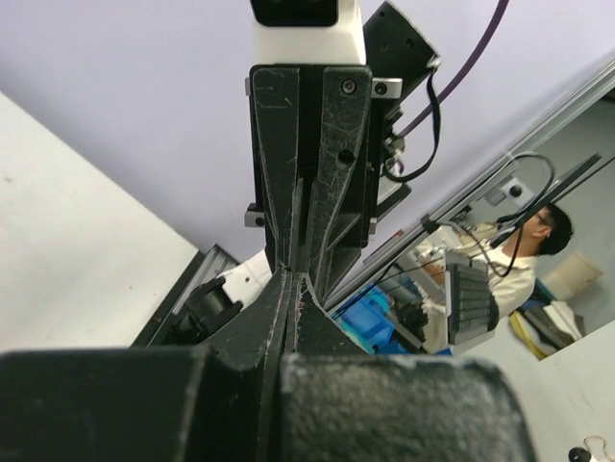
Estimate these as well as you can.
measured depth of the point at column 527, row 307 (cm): 272.3
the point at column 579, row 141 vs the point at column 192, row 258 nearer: point at column 192, row 258
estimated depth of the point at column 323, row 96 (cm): 17.3
